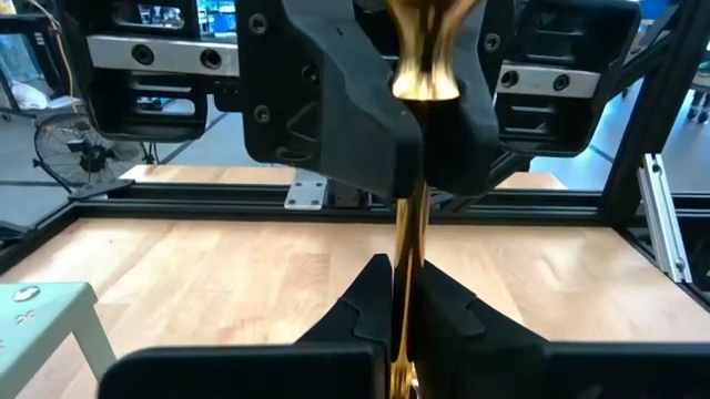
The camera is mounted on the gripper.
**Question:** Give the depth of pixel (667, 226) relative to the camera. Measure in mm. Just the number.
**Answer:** 402

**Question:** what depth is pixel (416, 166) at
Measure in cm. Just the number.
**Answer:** 5.6

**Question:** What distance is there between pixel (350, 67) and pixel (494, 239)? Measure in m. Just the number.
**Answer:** 0.422

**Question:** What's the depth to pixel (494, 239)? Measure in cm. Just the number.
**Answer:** 44.7

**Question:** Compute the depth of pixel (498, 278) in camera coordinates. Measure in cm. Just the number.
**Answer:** 38.4

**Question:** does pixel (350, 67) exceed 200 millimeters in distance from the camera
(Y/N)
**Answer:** N.

